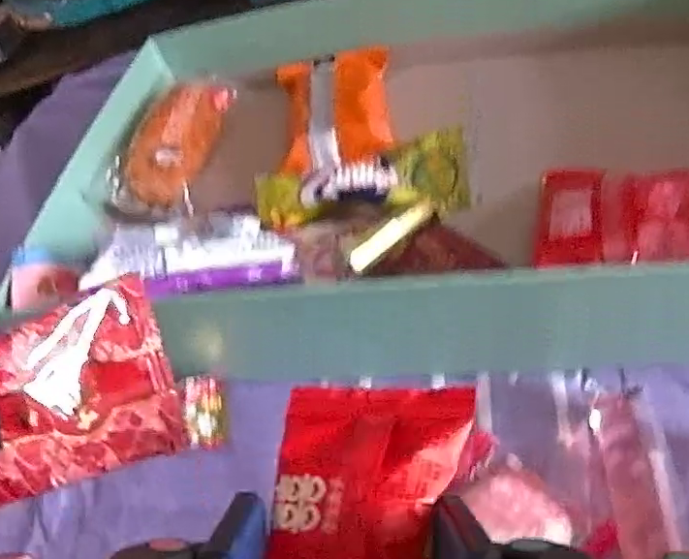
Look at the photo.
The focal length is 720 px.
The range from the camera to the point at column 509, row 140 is 14.5 in.
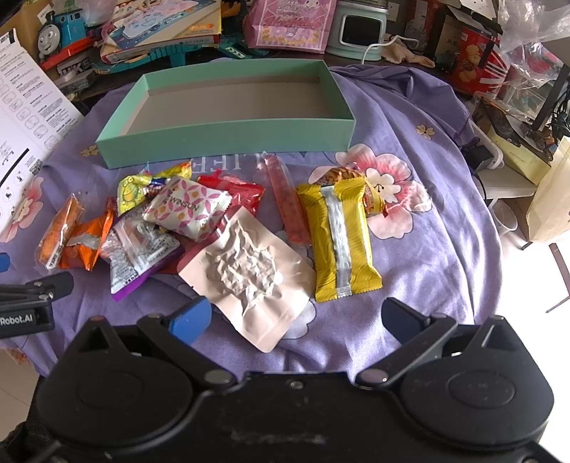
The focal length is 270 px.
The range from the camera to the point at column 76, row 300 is 8.6 in.
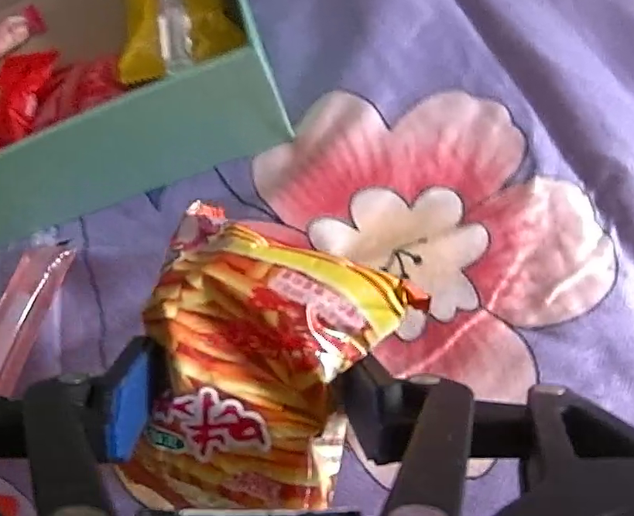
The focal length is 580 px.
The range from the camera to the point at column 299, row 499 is 4.9 in.
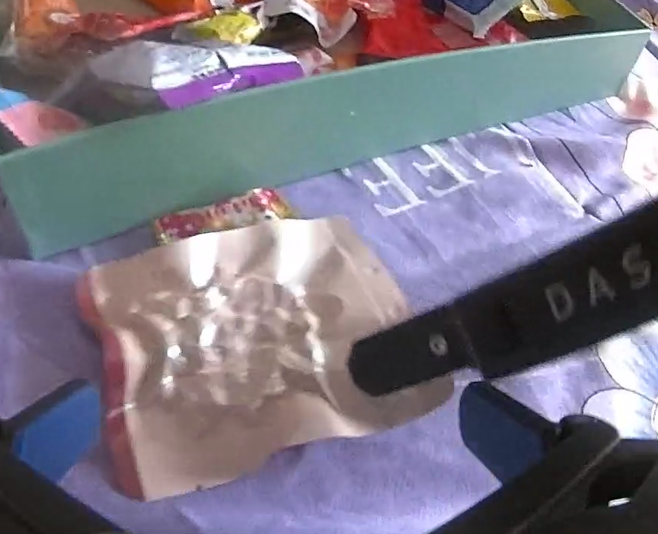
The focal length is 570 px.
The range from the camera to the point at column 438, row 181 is 10.6 in.
